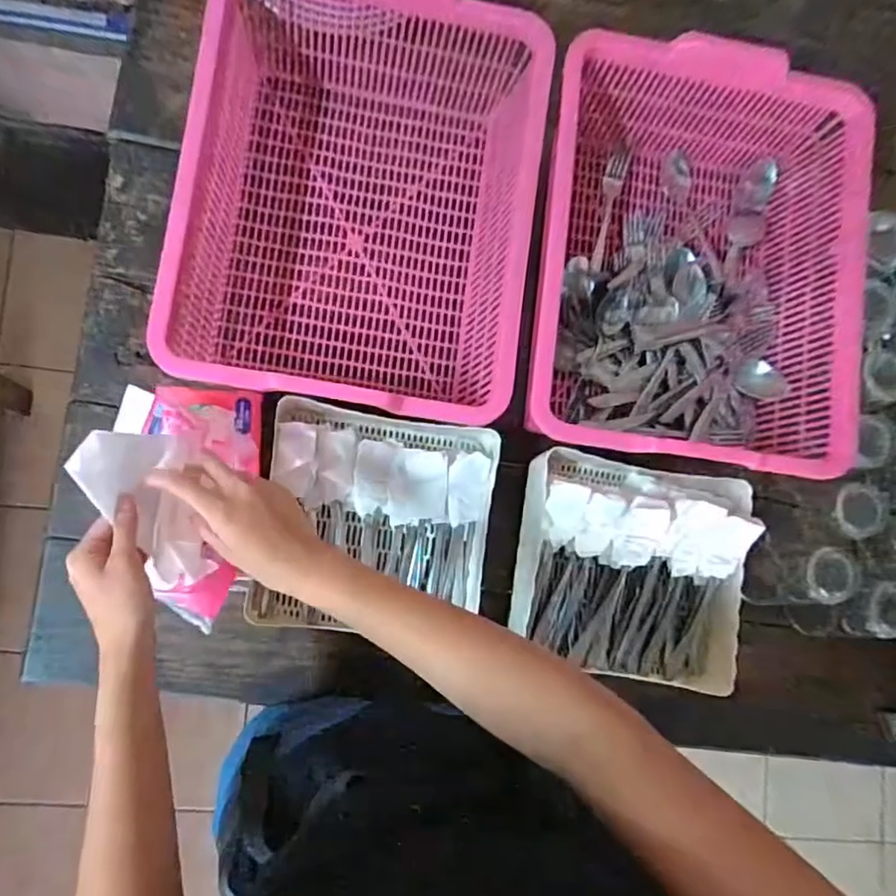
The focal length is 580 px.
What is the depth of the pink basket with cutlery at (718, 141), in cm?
56.9
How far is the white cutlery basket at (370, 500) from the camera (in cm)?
56.1
